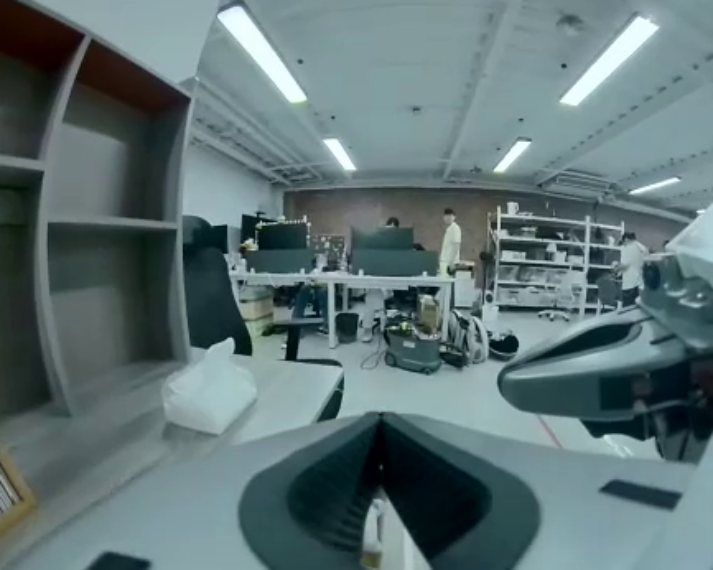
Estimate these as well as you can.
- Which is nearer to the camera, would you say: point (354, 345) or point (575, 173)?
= point (354, 345)
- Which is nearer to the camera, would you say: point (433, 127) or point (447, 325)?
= point (447, 325)
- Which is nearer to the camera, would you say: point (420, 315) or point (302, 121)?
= point (420, 315)
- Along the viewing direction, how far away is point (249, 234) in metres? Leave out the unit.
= 4.17
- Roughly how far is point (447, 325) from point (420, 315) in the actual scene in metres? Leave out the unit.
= 0.29
